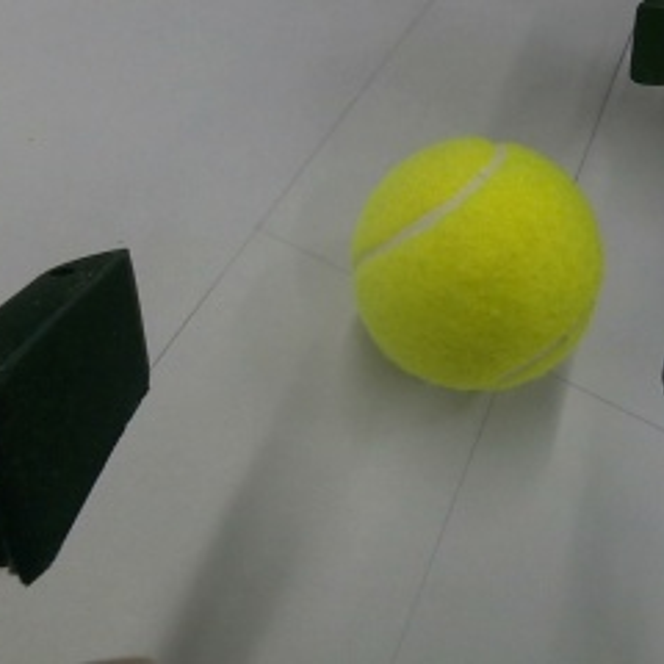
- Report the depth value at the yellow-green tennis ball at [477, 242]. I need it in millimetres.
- 137 millimetres
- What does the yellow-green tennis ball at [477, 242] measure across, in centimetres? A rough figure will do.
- 6 centimetres
